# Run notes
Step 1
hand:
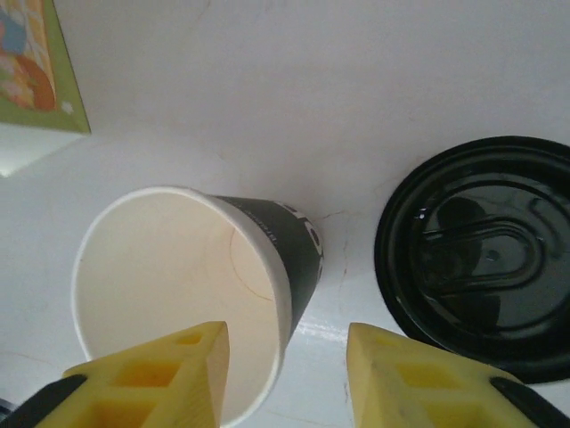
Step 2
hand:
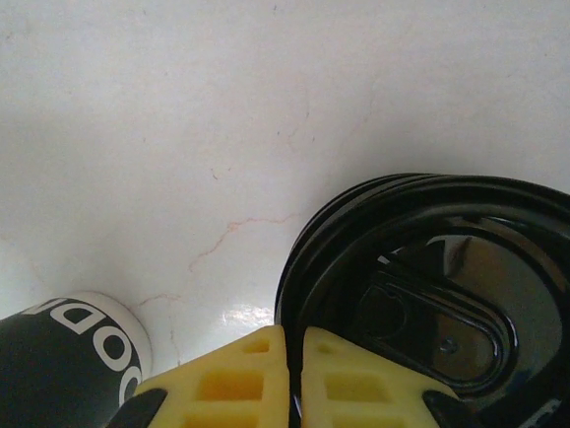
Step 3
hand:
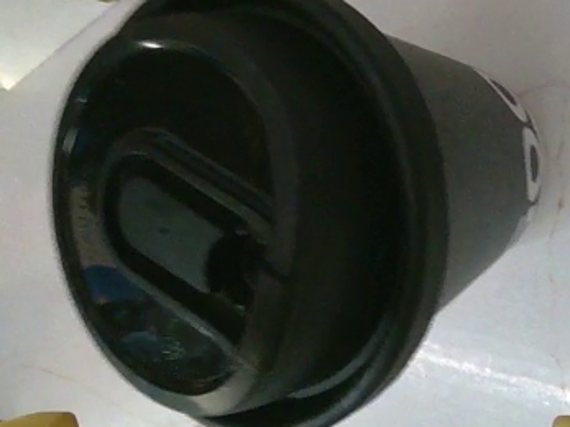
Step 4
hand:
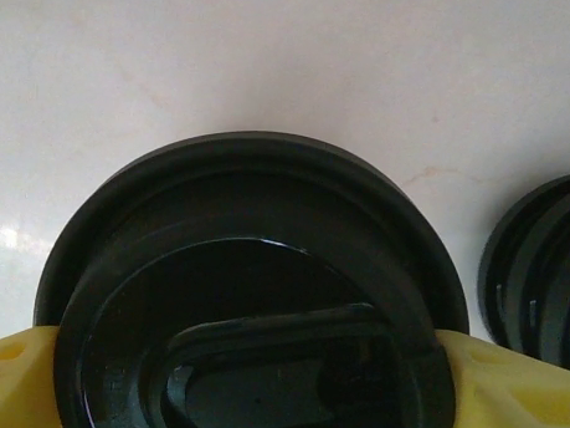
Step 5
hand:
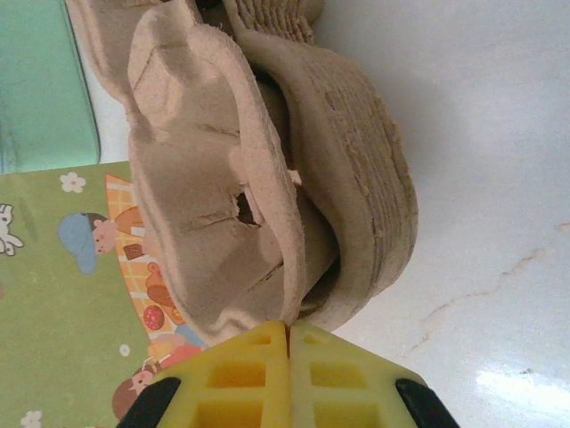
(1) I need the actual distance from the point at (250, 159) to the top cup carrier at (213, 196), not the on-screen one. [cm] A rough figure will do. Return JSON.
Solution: {"value_cm": 8}
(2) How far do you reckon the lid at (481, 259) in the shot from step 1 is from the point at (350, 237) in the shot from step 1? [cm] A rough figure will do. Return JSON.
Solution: {"value_cm": 7}
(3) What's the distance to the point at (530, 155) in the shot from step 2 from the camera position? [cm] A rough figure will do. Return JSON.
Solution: {"value_cm": 13}
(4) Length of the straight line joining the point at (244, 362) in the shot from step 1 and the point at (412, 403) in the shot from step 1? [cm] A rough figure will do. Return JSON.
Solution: {"value_cm": 10}
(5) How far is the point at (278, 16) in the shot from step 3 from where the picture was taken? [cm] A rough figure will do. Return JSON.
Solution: {"value_cm": 11}
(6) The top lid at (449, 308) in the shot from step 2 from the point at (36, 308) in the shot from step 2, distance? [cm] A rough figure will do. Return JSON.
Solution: {"value_cm": 16}
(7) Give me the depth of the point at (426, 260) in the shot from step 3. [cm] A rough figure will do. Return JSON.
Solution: {"value_cm": 10}
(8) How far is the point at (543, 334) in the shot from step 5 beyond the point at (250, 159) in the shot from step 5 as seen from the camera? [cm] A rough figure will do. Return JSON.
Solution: {"value_cm": 5}
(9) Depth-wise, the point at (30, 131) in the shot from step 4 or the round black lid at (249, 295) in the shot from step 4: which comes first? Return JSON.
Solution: {"value": "round black lid at (249, 295) in the shot from step 4"}
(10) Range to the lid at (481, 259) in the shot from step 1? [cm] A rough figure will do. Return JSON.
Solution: {"value_cm": 15}
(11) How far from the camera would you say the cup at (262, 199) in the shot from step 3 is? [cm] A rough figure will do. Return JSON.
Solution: {"value_cm": 10}
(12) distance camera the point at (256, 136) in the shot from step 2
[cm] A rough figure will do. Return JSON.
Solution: {"value_cm": 15}
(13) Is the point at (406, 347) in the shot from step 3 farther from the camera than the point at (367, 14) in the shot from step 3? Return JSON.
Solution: {"value": false}
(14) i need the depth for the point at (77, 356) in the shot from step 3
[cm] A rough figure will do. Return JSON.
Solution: {"value_cm": 36}
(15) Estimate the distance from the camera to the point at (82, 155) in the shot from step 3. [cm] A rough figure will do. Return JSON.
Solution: {"value_cm": 12}
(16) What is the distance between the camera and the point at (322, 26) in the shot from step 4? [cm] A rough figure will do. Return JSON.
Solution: {"value_cm": 19}
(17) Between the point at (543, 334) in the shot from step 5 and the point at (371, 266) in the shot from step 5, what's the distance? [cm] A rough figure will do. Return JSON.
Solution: {"value_cm": 10}
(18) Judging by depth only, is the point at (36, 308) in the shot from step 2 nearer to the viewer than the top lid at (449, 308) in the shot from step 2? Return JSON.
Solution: {"value": false}
